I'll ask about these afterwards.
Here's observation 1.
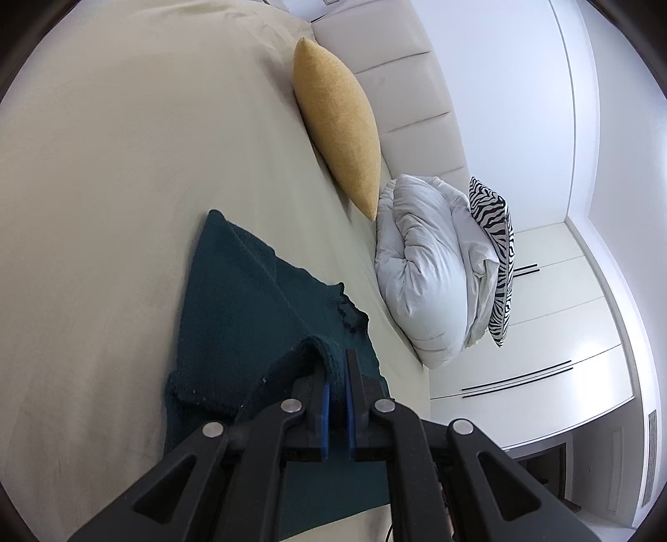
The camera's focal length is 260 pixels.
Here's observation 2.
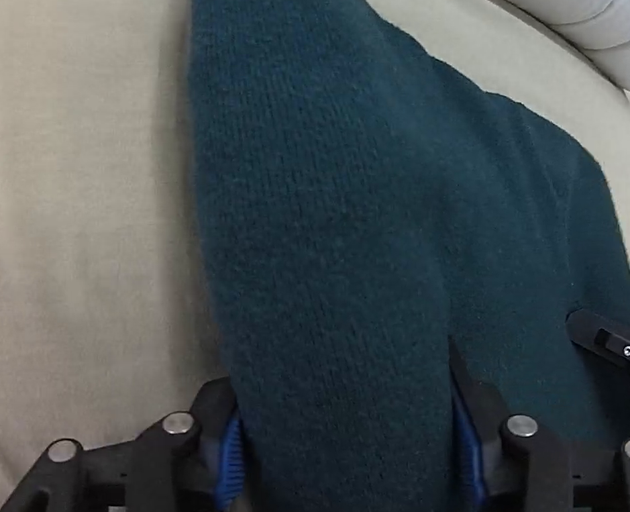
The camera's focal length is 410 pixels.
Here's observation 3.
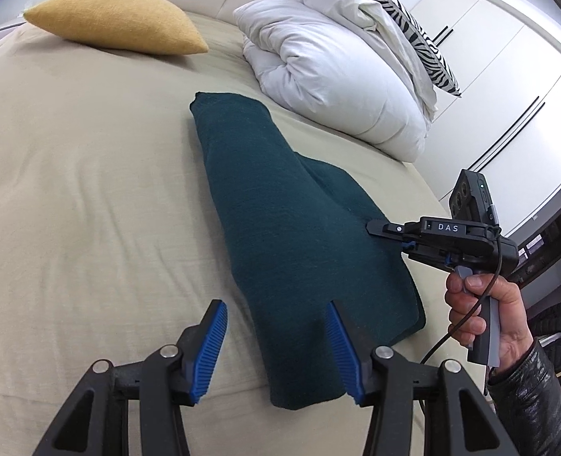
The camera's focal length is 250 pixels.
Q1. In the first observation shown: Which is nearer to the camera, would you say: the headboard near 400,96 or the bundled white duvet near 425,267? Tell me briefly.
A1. The bundled white duvet, I think.

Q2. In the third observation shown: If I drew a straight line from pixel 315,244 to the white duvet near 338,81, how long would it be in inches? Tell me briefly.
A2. approx 15.5 inches

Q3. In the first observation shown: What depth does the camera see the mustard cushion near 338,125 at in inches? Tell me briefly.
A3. Maybe 15.7 inches.

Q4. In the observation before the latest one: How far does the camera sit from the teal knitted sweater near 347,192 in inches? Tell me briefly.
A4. The teal knitted sweater near 347,192 sits about 3.5 inches away.

